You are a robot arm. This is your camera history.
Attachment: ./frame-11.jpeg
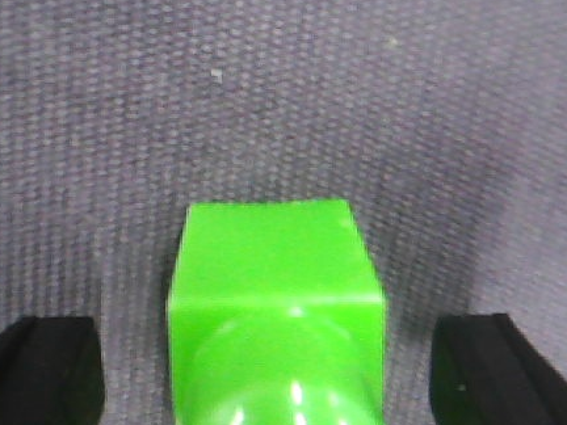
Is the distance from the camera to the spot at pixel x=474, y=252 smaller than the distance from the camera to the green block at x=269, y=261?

no

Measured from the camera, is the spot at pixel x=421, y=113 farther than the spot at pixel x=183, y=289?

yes

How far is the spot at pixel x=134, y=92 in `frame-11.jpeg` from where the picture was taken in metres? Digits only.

0.111

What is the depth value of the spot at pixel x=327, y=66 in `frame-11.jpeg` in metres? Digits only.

0.110

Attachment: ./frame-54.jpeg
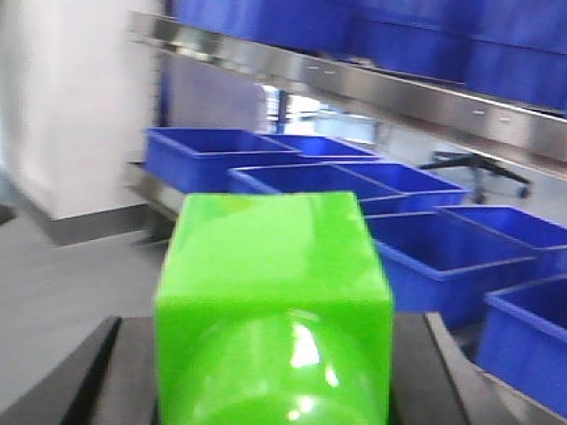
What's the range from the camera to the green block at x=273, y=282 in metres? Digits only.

0.088

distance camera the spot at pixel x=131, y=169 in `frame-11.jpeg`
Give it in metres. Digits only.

0.117

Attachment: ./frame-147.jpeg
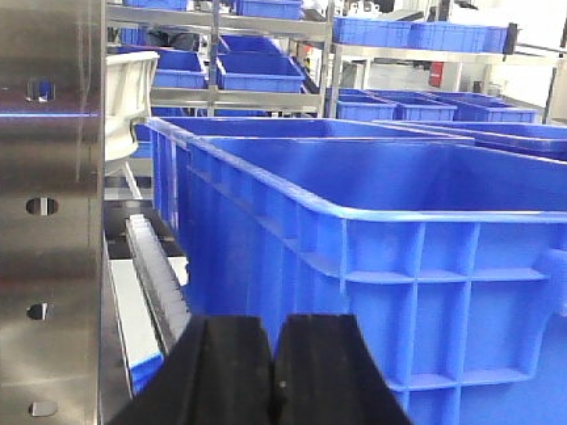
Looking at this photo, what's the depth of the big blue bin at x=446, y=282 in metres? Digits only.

0.297

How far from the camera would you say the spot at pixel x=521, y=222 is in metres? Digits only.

0.300

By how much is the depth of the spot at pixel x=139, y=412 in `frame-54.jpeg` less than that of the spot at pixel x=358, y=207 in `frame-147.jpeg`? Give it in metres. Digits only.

0.645

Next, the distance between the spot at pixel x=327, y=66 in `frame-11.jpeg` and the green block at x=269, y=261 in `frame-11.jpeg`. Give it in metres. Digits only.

0.035

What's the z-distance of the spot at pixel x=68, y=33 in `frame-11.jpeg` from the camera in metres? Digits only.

0.106

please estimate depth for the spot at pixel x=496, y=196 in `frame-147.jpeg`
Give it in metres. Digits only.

0.688

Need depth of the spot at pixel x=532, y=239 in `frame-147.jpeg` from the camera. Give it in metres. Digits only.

0.305

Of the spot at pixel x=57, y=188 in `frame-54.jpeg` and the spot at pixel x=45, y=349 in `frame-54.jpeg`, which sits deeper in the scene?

spot at pixel x=57, y=188 in `frame-54.jpeg`

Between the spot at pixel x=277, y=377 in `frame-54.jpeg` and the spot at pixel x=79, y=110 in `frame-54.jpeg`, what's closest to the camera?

spot at pixel x=277, y=377 in `frame-54.jpeg`

